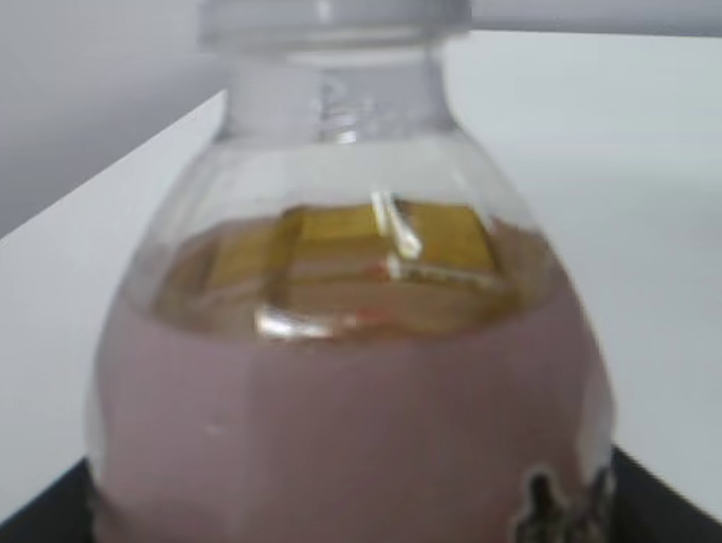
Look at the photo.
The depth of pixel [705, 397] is twenty-eight centimetres.
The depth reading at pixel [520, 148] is forty-six centimetres.
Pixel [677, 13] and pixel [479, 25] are seventeen centimetres apart.
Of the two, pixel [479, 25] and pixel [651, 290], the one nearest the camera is pixel [651, 290].
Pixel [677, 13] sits fifty-eight centimetres from the camera.
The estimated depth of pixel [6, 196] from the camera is fifty-four centimetres.
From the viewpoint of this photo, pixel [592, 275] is thirty-five centimetres away.
